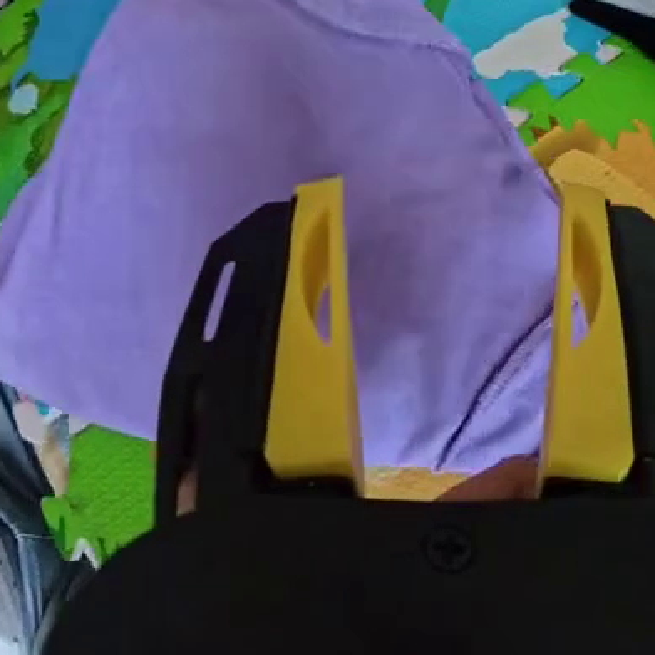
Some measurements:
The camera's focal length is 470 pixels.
Given point (630, 154) and point (441, 578), the farther one from the lens is point (630, 154).
Point (97, 19) and point (496, 15) differ in depth, and the closer of them is point (496, 15).
The distance from the camera to point (592, 148) is 34 cm.
In camera coordinates, point (635, 97) has a depth of 35 cm.
The distance between the lens and point (592, 22) is 40 cm.
Point (97, 19) and point (630, 154) are 69 cm apart.
